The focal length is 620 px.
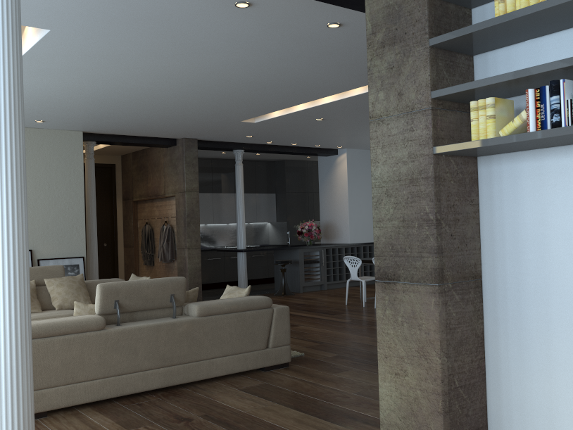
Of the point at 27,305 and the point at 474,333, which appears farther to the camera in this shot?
the point at 474,333

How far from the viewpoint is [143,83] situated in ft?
22.9

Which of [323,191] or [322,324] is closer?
[322,324]

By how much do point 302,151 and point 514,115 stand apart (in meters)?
9.84

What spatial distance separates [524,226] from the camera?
3.49 metres

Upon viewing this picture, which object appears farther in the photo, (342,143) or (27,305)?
(342,143)

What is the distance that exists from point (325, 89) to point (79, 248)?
16.3 ft

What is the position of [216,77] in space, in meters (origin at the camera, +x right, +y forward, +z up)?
(-0.76, 6.80, 1.49)

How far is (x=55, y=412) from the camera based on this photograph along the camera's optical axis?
15.9 ft

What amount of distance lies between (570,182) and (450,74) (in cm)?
92

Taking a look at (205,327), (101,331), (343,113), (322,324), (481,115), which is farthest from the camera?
(343,113)

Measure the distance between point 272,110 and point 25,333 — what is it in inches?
250

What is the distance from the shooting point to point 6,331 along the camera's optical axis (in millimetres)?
2780

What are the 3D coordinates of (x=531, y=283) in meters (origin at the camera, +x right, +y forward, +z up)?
(1.37, 3.46, -0.38)

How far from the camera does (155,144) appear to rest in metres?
11.2

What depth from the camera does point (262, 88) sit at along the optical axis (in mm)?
7376

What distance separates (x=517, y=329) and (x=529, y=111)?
1.27 meters

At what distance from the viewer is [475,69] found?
3.74 metres

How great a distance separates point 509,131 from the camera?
3.19m

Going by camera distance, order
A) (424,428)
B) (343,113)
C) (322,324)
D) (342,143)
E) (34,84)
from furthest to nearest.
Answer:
1. (342,143)
2. (343,113)
3. (322,324)
4. (34,84)
5. (424,428)

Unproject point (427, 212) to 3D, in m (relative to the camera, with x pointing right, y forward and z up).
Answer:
(0.81, 3.54, 0.02)

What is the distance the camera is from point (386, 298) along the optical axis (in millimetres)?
3812

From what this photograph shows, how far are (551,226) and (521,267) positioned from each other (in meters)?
0.30
